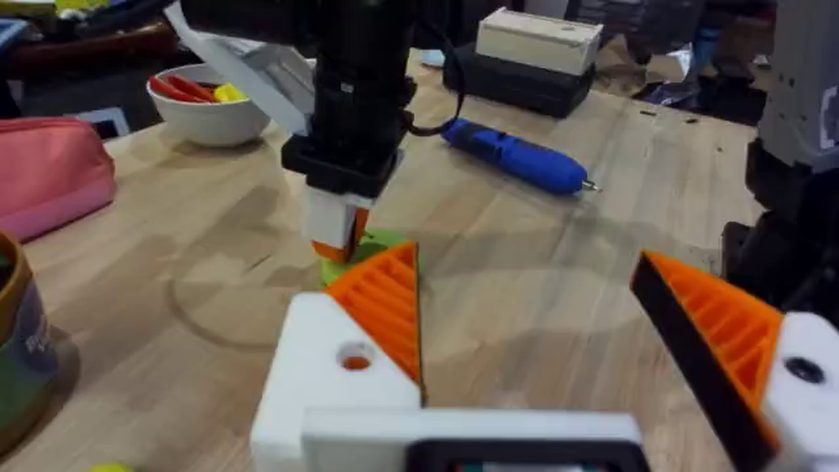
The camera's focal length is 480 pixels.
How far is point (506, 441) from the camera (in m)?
0.10
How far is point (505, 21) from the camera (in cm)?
81.0
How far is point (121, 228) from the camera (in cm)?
45.9
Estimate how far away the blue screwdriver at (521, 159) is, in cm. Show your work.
Actual size ≈ 4.4 cm
Edge pixels: (515, 176), (528, 142)
Size in pixels = √((528 − 515)² + (176 − 142)²) = 36 px
Distance = focal length × actual size ÷ size in pixels = 480 × 4.4 ÷ 36 = 58.7 cm
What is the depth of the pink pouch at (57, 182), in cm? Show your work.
Actual size ≈ 10.6 cm
Edge pixels: (57, 118), (57, 227)
Size in pixels = 227 − 118 = 109 px
Distance = focal length × actual size ÷ size in pixels = 480 × 10.6 ÷ 109 = 46.7 cm
